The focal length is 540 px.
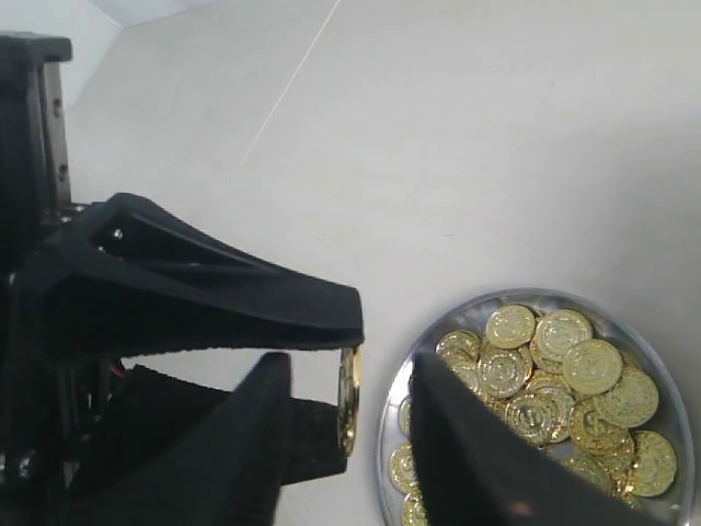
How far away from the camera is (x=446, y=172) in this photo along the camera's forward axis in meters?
0.506

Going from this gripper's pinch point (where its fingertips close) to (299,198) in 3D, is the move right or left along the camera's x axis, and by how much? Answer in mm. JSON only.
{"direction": "left", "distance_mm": 59}

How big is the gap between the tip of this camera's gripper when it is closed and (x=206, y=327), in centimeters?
3.9

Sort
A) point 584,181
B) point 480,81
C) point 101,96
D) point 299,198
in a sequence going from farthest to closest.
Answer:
point 101,96
point 299,198
point 480,81
point 584,181

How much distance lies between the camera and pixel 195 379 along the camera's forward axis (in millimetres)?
631

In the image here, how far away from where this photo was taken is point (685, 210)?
0.346 meters

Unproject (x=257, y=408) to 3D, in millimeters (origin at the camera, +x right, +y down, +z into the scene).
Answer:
(-15, 28, 91)

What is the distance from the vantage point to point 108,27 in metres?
1.427

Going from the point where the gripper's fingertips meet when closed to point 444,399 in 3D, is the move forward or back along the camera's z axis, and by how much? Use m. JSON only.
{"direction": "back", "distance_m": 0.026}

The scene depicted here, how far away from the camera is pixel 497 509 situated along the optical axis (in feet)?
0.211

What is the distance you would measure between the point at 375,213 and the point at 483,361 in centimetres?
21.6

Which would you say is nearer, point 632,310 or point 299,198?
point 632,310

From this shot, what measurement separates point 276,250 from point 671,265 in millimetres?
416

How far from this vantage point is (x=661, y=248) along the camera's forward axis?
345mm

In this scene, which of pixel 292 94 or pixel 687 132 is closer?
pixel 687 132

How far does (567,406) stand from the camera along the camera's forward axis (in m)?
0.324

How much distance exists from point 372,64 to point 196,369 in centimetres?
43.1

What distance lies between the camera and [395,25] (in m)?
0.686

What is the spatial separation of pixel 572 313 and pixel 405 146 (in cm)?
27.5

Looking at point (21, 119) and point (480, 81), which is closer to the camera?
point (21, 119)

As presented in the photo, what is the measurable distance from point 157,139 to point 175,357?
1.923 ft

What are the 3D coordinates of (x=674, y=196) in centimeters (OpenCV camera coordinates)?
(21.2, -3.0, 35.5)

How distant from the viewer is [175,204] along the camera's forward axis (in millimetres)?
897

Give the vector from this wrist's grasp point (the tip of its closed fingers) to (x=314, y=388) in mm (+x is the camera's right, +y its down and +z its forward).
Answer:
(-30, 102, 376)

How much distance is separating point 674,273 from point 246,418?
0.328 meters

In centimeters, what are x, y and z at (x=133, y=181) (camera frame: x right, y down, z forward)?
(-43.4, -12.4, 109.4)

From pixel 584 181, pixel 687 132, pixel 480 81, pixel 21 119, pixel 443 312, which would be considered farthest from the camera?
pixel 480 81
